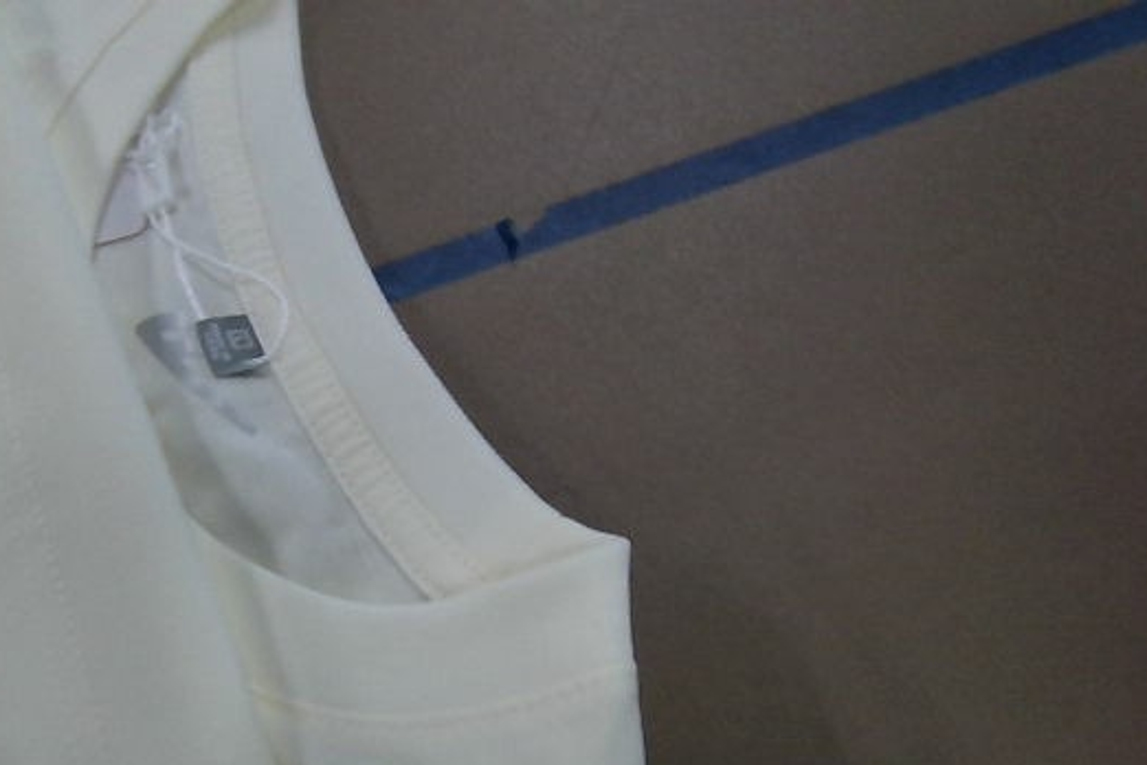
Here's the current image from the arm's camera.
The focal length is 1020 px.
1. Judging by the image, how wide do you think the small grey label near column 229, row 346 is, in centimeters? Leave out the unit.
1.2
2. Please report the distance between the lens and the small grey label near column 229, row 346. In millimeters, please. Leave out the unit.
228
